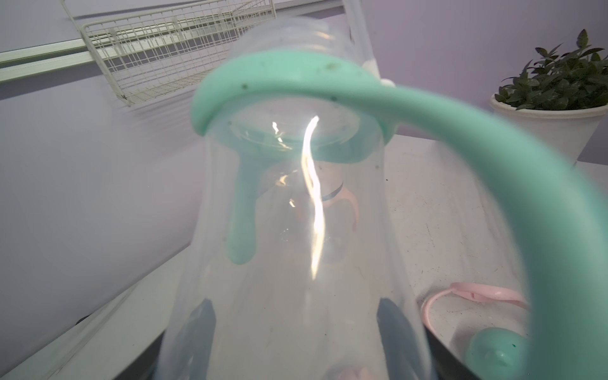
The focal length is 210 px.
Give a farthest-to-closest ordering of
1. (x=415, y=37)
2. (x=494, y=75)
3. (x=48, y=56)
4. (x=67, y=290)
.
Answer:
(x=415, y=37) → (x=494, y=75) → (x=67, y=290) → (x=48, y=56)

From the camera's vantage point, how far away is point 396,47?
2.163 feet

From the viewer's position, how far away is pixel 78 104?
0.353 m

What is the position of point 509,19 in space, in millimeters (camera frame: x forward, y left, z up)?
(478, -471, 352)

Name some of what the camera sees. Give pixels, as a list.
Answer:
- thin straw [357, 26]
- clear baby bottle [296, 263]
- mint two-handled ring [296, 86]

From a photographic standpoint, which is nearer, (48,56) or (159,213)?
(48,56)

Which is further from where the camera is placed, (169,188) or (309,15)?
(309,15)

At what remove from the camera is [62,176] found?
36.5 centimetres

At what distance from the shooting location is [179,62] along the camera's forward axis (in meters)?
0.419

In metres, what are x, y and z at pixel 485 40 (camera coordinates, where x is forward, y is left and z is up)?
(0.518, -0.454, 0.333)

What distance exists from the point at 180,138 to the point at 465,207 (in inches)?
23.95

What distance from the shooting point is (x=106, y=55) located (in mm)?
342

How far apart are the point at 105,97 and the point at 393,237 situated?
57.2 centimetres

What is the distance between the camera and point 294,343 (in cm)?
18.2

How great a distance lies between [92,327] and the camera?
0.395 metres

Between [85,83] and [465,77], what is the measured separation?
0.840 m

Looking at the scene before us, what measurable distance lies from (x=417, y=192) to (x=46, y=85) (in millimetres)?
695

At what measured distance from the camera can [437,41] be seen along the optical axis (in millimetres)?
582
